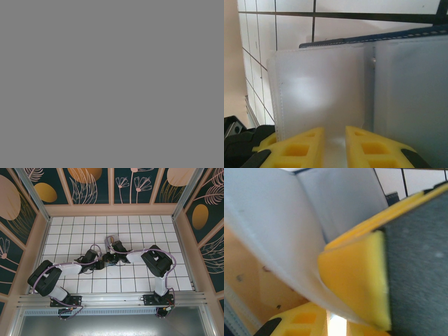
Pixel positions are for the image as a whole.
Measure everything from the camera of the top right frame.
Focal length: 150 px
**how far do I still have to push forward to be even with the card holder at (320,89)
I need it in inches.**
Roughly 0.5 inches

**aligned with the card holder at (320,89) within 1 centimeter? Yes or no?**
No

